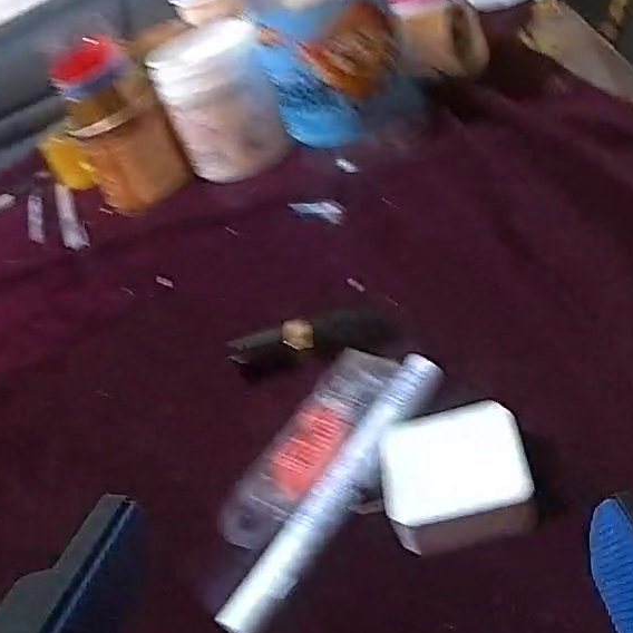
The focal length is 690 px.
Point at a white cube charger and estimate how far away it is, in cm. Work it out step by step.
Pixel: (456, 475)
Edge pixels: (383, 497), (526, 460)
Size in pixels = sqrt((526 - 383)^2 + (497 - 460)^2) = 148 px
Physical size ≈ 5.4 cm
Depth = focal length * physical size / size in pixels = 690 * 5.4 / 148 = 25.2 cm
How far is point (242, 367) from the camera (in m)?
0.350
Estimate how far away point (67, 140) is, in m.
0.600
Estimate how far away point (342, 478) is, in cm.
27.0
